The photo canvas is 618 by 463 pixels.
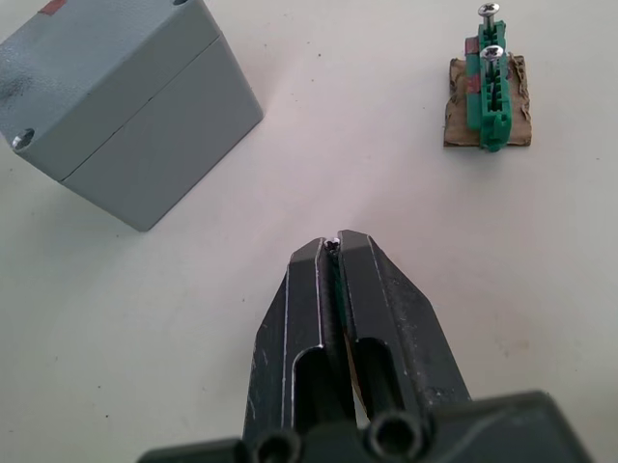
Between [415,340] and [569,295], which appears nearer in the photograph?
[415,340]

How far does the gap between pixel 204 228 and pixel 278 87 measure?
0.07 meters

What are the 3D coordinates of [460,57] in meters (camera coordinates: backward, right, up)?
(-0.142, 0.055, 0.065)

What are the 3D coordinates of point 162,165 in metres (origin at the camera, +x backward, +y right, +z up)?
(-0.134, -0.053, 0.023)

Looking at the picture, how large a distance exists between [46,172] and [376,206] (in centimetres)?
9.8

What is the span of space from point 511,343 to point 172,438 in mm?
95

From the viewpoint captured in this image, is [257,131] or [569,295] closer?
[569,295]

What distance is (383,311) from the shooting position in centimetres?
6.6

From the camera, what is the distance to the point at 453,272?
0.347ft

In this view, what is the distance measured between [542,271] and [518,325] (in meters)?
0.02

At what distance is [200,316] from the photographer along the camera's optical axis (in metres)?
0.12

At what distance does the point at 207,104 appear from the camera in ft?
0.43

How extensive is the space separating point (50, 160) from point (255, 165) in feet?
0.21

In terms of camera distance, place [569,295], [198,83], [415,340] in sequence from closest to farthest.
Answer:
[415,340]
[569,295]
[198,83]

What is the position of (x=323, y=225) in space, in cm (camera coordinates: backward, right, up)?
(-12.4, 0.3, 0.2)

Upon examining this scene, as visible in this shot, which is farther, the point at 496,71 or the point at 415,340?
the point at 496,71

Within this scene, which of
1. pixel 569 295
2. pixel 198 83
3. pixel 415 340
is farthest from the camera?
pixel 198 83

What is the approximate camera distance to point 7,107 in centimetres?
11.3

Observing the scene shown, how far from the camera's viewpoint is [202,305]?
4.91 inches

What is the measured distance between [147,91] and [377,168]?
7.6 centimetres

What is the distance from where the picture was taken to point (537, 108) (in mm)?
121

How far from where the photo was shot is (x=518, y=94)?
4.79 inches

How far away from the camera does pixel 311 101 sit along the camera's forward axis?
0.15 meters
